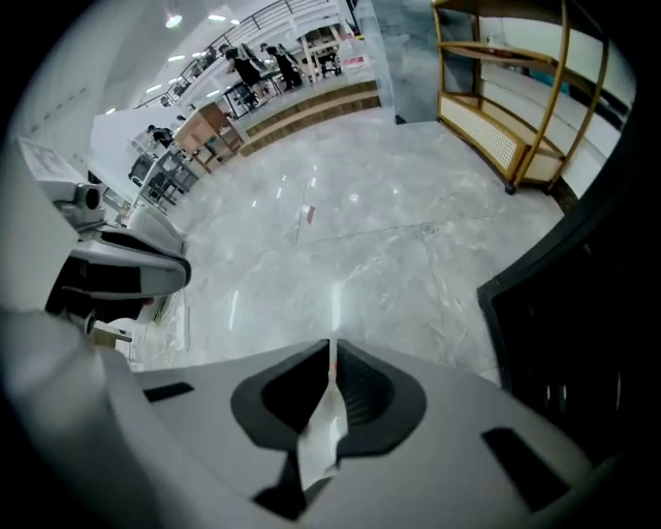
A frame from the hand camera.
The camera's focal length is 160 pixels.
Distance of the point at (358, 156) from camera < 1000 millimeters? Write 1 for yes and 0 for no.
1
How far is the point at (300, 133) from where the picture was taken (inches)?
I'd say 44.5 inches.
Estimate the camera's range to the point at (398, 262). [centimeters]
Approximately 39.6 centimeters.
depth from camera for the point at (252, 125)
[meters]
Roughly 1.350 meters.
